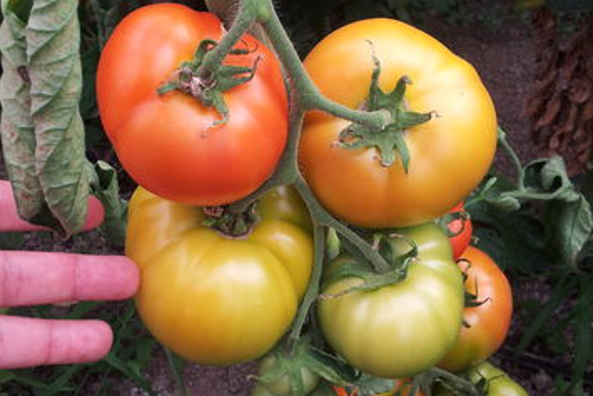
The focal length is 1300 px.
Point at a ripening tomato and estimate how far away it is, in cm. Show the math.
Pixel: (426, 142)
Edges: (380, 19), (411, 224)
Size in the image = √((411 - 380)² + (224 - 19)²) = 207 px
Physical size ≈ 7.7 cm
Depth = focal length × physical size / size in the image = 1300 × 7.7 / 207 = 48.4 cm
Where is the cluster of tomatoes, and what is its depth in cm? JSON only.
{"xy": [273, 239], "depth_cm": 49.7}
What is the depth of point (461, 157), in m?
0.47
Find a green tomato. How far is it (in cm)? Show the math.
Pixel: (398, 311)
Edges: (343, 356), (455, 264)
Size in the image = √((455 - 343)² + (356 - 264)²) = 145 px
Physical size ≈ 5.4 cm
Depth = focal length × physical size / size in the image = 1300 × 5.4 / 145 = 48.4 cm
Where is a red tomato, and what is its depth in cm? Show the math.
Pixel: (181, 119)
Edges: (116, 29), (258, 186)
Size in the image = √((258 - 116)² + (186 - 29)²) = 212 px
Physical size ≈ 7.3 cm
Depth = focal length × physical size / size in the image = 1300 × 7.3 / 212 = 44.8 cm
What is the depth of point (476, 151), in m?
0.48
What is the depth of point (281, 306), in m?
0.49
